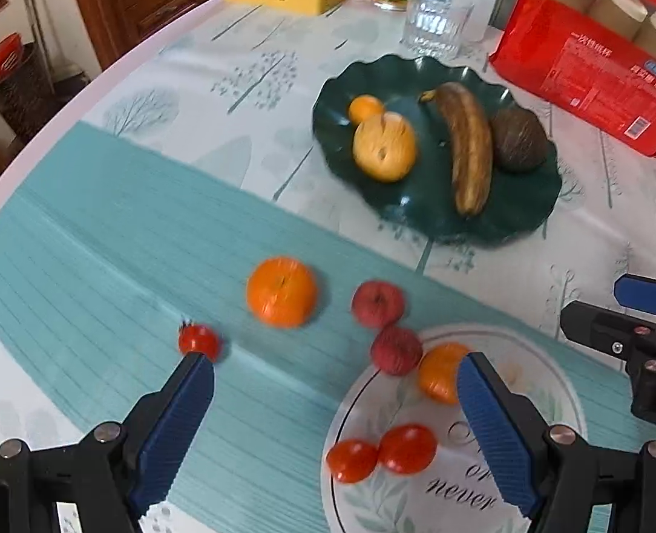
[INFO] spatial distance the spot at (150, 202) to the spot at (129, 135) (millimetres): 100
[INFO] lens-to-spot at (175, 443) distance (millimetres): 84
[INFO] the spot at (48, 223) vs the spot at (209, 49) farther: spot at (209, 49)
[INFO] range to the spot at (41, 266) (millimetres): 258
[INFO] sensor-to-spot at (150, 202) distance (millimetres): 290
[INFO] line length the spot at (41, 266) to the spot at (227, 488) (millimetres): 243
